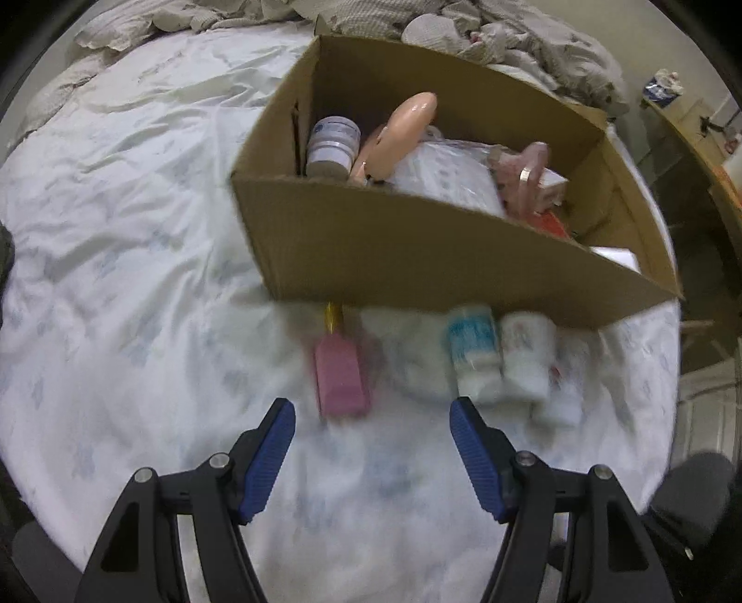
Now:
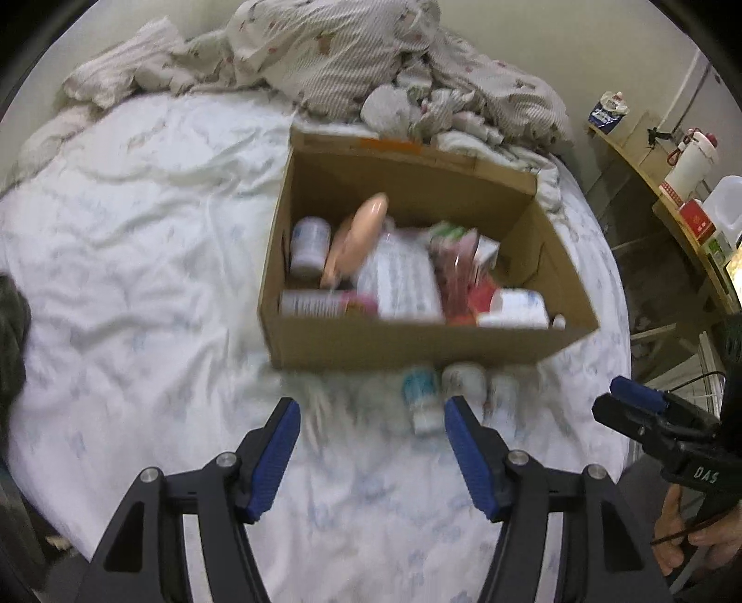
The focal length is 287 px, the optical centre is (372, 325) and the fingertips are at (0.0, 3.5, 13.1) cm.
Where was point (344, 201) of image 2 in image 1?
[380, 107]
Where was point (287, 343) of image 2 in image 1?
[280, 249]
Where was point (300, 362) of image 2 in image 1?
[304, 289]
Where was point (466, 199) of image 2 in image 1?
[527, 123]
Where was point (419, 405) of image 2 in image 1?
[469, 362]
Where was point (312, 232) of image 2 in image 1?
[337, 128]
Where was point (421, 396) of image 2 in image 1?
[473, 350]
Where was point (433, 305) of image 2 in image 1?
[496, 211]
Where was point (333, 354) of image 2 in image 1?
[350, 278]
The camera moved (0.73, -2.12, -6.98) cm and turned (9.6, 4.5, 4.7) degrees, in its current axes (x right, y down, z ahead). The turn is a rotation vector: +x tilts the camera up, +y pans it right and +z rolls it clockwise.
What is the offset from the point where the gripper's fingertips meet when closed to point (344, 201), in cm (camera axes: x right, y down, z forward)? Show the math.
Same point in image 1: (380, 107)
Lens distortion: too large to triangulate
Depth ≈ 28.9 cm
Right of the camera ≈ -3.1 cm
Down from the camera ≈ -13.5 cm
From the fingertips = (right, down, depth) − fingertips = (-3.1, -13.5, 28.9) − (0.0, 3.5, 13.1) = (-3.1, -17.0, 15.8) cm
Between the fingers? no
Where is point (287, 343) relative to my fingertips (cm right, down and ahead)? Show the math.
Same point in image 1: (280, 249)
Lens distortion: too large to triangulate
Depth ≈ 18.2 cm
Right of the camera ≈ -5.6 cm
Down from the camera ≈ 1.2 cm
From the fingertips = (right, down, depth) − fingertips = (-5.6, 1.2, 18.2) − (0.0, 3.5, 13.1) = (-5.6, -2.3, 5.1) cm
Between the fingers? no
